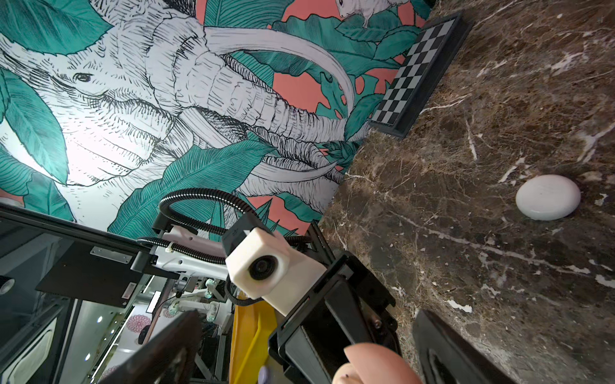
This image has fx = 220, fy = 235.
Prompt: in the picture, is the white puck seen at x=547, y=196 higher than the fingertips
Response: Yes

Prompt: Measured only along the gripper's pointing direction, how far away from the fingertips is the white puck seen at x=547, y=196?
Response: 14.8cm

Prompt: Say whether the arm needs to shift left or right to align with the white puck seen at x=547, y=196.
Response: Right

